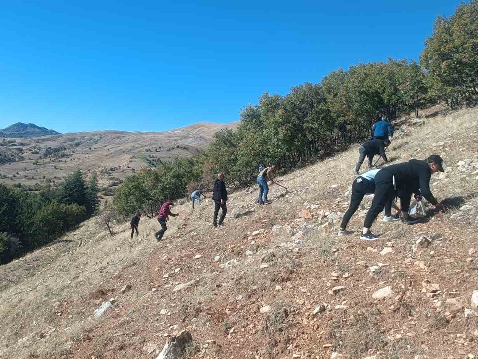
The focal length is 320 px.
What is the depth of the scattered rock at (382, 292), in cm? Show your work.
Edges: (372, 297), (391, 289)
Physical size ≈ 30.7 cm
Size in the image = √((391 − 372)² + (297 − 289)²) = 21 px
Depth = focal length × physical size ÷ size in the image = 320 × 30.7 ÷ 21 = 467.8 cm
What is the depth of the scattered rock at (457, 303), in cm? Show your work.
Edges: (445, 306), (468, 303)
Physical size ≈ 30.1 cm
Size in the image = √((468 − 445)² + (306 − 303)²) = 23 px
Depth = focal length × physical size ÷ size in the image = 320 × 30.1 ÷ 23 = 418.8 cm
